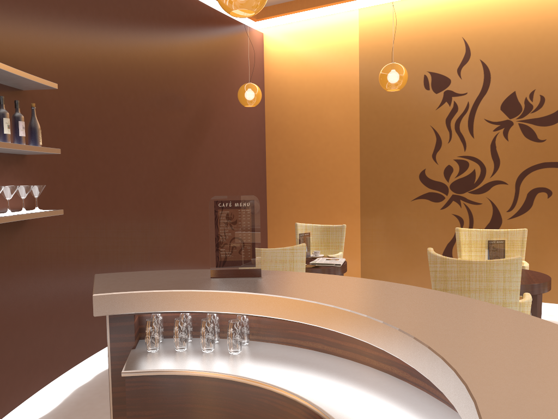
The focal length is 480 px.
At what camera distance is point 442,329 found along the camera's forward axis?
156cm

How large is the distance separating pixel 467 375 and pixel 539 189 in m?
5.13

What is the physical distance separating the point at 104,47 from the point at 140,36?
0.63 metres

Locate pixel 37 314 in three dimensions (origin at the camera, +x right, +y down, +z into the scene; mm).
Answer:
(-1742, 756, 3483)

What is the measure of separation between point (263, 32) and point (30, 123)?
4.78 meters

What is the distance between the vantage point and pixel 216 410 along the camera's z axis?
197 centimetres

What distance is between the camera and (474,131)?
591cm

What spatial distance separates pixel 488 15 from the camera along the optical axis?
5.75m

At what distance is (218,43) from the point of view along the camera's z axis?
20.7 feet

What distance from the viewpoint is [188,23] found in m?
5.74

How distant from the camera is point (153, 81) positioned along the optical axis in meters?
5.13

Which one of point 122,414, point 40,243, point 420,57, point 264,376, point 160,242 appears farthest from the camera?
point 420,57

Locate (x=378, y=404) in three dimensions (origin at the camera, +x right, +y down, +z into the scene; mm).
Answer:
(339, 664, 1646)

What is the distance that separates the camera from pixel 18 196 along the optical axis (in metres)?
3.29

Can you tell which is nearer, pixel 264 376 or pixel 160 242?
pixel 264 376

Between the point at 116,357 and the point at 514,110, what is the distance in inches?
207

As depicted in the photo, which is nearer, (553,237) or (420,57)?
(553,237)

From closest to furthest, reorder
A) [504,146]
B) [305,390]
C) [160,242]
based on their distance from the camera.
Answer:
[305,390]
[160,242]
[504,146]

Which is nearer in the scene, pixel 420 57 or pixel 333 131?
pixel 420 57

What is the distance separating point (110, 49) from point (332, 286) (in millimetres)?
3418

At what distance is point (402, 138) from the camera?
6.35 metres

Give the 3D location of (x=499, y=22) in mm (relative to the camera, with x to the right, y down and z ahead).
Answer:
(2598, -2206, 5695)

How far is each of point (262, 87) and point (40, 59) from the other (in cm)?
412
